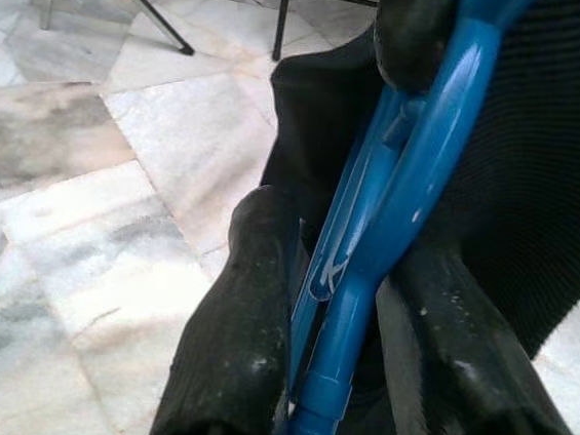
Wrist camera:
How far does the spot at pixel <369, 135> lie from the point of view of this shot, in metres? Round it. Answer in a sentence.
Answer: From where the picture was taken, the spot at pixel <369, 135> is about 0.10 metres away.
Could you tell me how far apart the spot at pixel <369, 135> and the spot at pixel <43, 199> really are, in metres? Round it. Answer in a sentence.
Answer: The real-world distance between the spot at pixel <369, 135> and the spot at pixel <43, 199> is approximately 1.01 metres.
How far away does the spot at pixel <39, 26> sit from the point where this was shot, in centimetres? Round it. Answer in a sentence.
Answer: The spot at pixel <39, 26> appears at a camera distance of 122 centimetres.
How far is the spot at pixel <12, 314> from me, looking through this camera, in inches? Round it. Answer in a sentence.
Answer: Measured from the camera, the spot at pixel <12, 314> is 32 inches away.
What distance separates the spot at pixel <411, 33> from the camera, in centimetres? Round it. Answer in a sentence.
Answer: From the viewpoint of this photo, the spot at pixel <411, 33> is 7 centimetres away.
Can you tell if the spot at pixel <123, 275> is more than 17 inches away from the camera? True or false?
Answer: True
